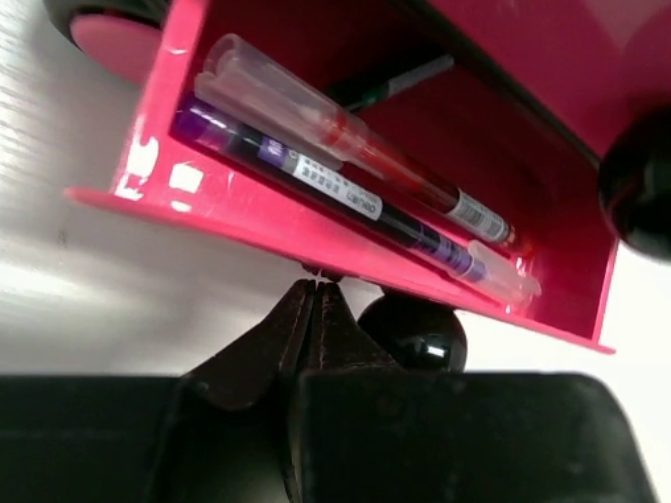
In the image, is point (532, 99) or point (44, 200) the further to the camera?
point (44, 200)

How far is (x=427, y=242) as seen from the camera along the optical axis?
0.142 meters

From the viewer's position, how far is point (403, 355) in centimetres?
13.5

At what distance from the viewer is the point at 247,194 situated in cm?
11.7

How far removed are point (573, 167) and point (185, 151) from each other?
0.136 metres

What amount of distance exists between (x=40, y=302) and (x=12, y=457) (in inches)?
6.10

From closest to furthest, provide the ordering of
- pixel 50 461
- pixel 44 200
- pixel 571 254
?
pixel 50 461
pixel 44 200
pixel 571 254

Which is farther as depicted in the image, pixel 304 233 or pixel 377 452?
pixel 304 233

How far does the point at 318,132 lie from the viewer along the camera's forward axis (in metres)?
0.117

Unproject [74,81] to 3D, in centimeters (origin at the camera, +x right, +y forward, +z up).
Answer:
(-8.5, 16.5, 5.5)

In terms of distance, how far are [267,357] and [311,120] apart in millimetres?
53

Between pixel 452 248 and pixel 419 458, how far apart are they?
124 mm

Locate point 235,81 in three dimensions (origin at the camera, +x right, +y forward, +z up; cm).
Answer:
(-2.0, 10.1, 3.4)

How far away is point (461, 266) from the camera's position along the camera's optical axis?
0.155m

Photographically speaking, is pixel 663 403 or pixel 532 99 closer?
pixel 532 99

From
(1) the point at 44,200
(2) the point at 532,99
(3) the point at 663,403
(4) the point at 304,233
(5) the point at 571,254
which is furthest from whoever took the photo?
(3) the point at 663,403

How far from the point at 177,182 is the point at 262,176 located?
20 millimetres

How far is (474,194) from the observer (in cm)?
17.5

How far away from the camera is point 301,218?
12.6 cm

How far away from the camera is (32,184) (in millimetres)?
161

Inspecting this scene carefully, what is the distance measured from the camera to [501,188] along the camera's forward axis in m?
0.182

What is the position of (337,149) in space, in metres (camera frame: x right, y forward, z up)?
(0.001, 0.122, 0.024)
